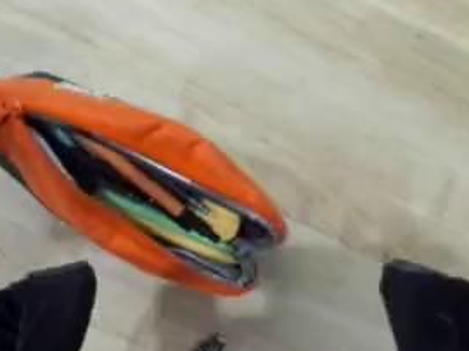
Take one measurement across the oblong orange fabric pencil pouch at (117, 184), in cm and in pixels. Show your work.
Physical span ≈ 9.1 cm
Opposite edges: (87, 236), (157, 115)
Apparent span = √((157 - 87)² + (236 - 115)²) = 140 px
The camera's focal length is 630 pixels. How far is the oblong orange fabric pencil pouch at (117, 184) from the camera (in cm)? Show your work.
Depth = focal length · physical span / apparent span = 630 · 9.1 / 140 = 41.0 cm
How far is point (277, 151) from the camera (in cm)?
49.0
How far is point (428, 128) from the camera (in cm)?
49.7
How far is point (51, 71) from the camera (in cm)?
48.6
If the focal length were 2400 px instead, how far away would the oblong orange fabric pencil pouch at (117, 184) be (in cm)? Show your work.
Depth = focal length · physical span / apparent span = 2400 · 9.1 / 140 = 156.0 cm
